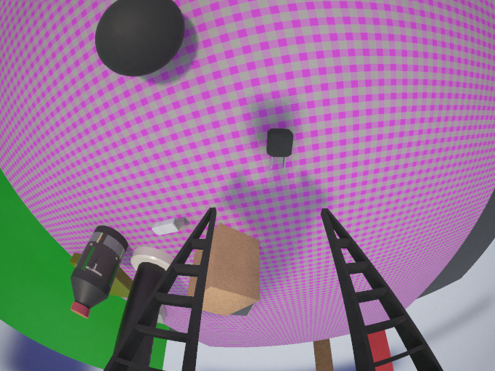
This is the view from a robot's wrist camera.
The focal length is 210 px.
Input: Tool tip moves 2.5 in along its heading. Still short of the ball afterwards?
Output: No
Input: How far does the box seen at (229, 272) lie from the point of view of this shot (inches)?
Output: About 9.0 in
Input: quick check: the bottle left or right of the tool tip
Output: Left
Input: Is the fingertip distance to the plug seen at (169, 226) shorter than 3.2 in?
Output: No
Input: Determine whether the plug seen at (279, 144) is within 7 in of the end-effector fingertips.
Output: Yes
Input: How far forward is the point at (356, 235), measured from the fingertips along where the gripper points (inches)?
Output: About 4.4 in
